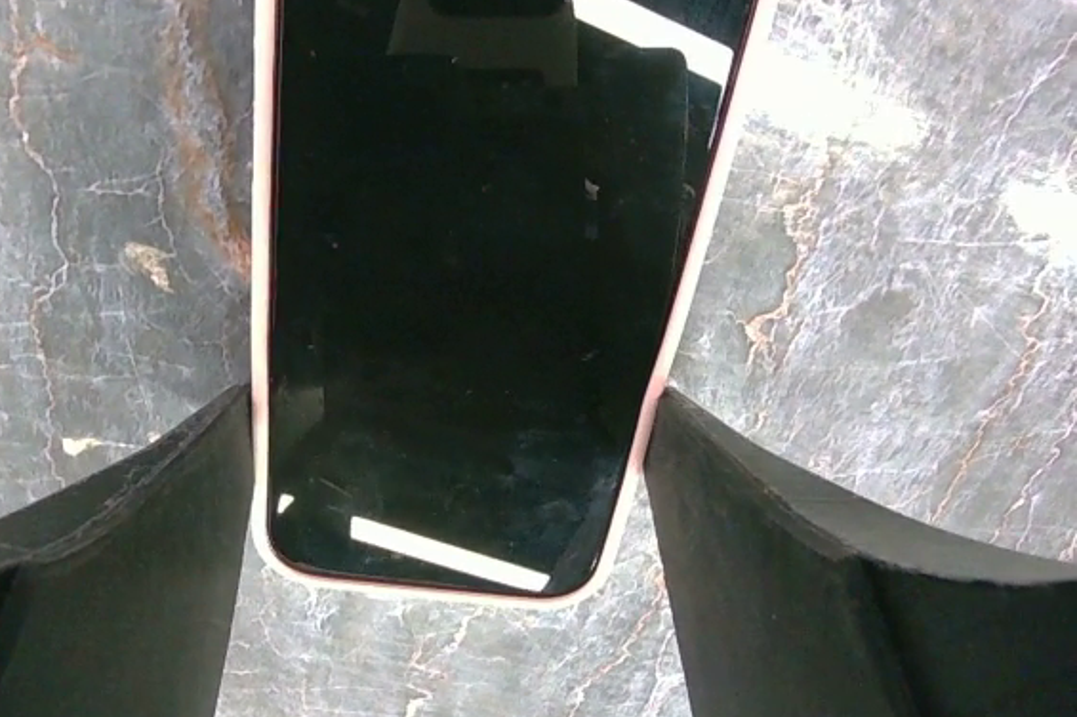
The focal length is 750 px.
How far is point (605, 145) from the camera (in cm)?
11.5
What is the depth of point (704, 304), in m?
0.14
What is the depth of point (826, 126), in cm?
12.7
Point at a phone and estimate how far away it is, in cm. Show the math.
Pixel: (504, 204)
Opposite edges: (252, 219), (711, 225)
Apparent span = sqrt((711 - 252)^2 + (225 - 219)^2) = 459 px
Physical span ≈ 7.5 cm
Depth = focal length * physical span / apparent span = 750 * 7.5 / 459 = 12.3 cm
